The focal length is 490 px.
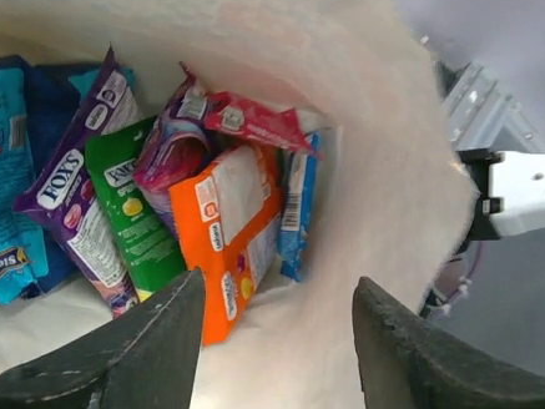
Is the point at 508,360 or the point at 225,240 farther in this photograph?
the point at 508,360

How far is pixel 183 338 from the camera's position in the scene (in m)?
0.128

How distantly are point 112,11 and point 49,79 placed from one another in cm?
6.5

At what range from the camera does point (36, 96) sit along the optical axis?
1.106 ft

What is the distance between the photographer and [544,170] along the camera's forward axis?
394 millimetres

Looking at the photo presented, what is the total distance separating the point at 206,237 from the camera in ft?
1.080

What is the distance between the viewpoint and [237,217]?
1.165 ft

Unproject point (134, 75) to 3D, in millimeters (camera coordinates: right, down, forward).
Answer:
(-108, -101, 387)

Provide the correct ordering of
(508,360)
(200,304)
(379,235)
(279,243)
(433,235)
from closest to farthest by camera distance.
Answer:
1. (200,304)
2. (433,235)
3. (379,235)
4. (279,243)
5. (508,360)

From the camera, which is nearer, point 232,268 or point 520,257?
point 232,268

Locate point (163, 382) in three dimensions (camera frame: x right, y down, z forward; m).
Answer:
(-0.024, 0.039, 0.107)

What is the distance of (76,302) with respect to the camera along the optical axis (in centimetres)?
39.2

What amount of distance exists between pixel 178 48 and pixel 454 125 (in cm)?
41.1

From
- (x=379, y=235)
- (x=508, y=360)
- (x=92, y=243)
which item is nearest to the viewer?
(x=379, y=235)

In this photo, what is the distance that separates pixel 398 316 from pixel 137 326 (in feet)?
0.183

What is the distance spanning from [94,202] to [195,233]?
7.4cm

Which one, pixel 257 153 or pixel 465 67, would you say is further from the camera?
pixel 465 67

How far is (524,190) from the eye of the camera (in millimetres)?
398

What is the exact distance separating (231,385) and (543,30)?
555 mm

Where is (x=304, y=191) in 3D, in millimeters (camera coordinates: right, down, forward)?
(26, -10, 393)

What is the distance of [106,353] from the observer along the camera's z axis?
8.5cm

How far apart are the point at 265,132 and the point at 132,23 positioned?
0.116m

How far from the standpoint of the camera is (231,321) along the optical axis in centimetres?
35.6
